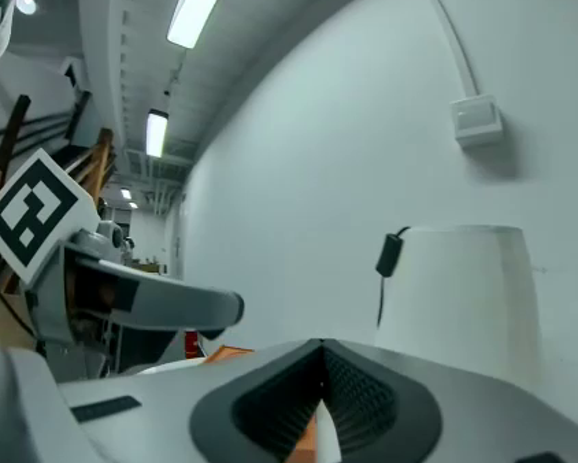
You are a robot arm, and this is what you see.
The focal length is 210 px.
* **the spot at pixel (436,328) distance to camera:** 140 mm
* **the spot at pixel (411,289) depth estimate:** 177 mm
* **Euclidean the spot at pixel (415,134)–the spot at pixel (411,289):** 364 mm
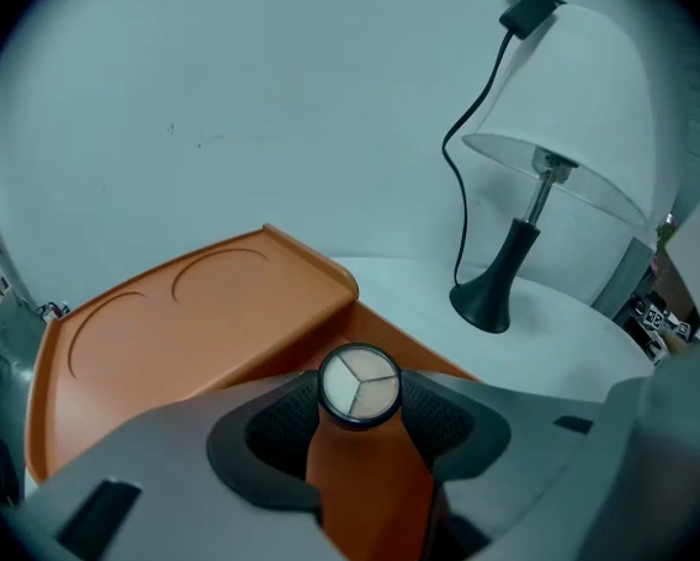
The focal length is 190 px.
* **the spot at pixel (275,307) distance to camera:** 119 mm
* **the spot at pixel (314,275) depth estimate:** 148 mm
* **Euclidean the spot at pixel (383,255)–the spot at pixel (509,291):** 206 mm
